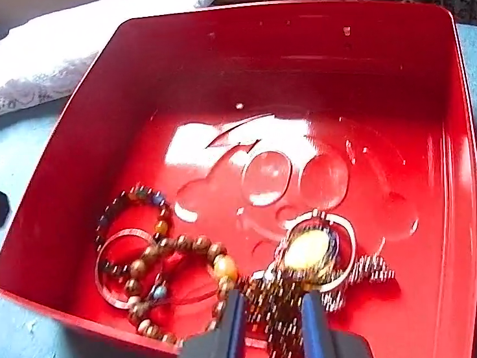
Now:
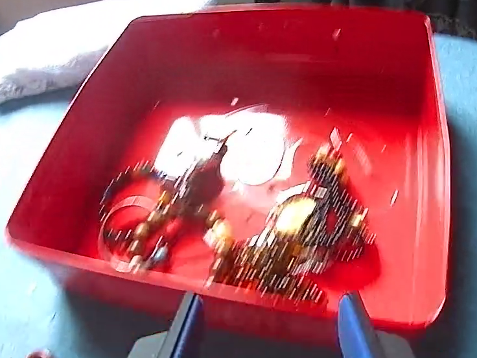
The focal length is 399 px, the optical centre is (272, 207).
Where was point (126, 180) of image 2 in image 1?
[122, 206]
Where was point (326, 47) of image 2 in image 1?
[337, 45]
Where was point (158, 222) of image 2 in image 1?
[155, 256]
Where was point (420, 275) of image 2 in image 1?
[445, 315]
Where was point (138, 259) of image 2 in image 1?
[136, 298]
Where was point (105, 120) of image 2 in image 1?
[96, 140]
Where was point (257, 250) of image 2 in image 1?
[264, 287]
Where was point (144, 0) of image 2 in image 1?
out of view
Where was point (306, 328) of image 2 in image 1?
out of view
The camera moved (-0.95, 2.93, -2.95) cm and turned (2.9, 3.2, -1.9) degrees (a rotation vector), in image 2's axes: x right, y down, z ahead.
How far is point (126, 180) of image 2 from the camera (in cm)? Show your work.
Match in image 1: (122, 206)
Lens distortion: too large to triangulate
Depth by eye ≈ 29.4 cm
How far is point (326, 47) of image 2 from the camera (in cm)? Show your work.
Match in image 1: (337, 45)
Lens distortion: too large to triangulate
Depth by eye ≈ 30.6 cm
